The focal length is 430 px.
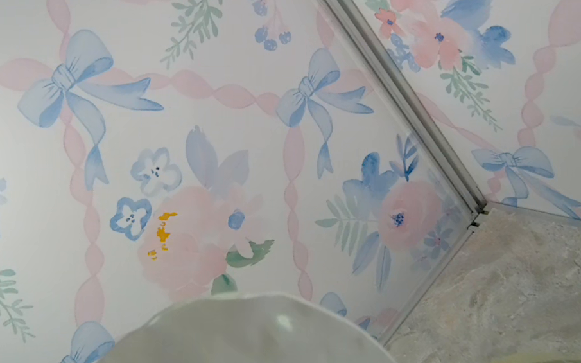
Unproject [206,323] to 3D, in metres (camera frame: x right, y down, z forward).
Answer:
(-0.017, 0.026, 0.085)

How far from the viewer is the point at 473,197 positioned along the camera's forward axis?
34.39 inches

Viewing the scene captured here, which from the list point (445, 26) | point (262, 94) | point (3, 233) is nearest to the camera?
point (3, 233)

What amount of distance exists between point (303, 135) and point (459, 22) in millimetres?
286

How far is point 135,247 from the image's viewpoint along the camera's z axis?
636 millimetres

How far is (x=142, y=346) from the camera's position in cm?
8.2

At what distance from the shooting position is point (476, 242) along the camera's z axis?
808 millimetres

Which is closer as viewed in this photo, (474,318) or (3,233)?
(3,233)

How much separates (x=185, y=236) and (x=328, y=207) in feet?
0.855

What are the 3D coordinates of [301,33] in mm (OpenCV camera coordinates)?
(15, -235, 722)

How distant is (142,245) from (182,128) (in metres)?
0.174

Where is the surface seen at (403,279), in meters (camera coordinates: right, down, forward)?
(0.218, 0.177, 0.878)

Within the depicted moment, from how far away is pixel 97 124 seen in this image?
1.924 feet

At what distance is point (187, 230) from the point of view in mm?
670

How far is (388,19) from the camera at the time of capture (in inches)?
27.32

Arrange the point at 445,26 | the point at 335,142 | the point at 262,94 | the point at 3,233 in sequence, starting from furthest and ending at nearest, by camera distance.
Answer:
the point at 335,142, the point at 262,94, the point at 445,26, the point at 3,233

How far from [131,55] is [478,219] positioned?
0.687 meters

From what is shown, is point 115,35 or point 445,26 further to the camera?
point 445,26

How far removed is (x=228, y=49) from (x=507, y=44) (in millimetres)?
391

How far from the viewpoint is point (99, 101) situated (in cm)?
58.4

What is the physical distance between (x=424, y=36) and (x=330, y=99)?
18.1cm

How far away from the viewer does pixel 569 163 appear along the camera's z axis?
0.650m

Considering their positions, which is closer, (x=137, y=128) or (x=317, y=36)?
(x=137, y=128)
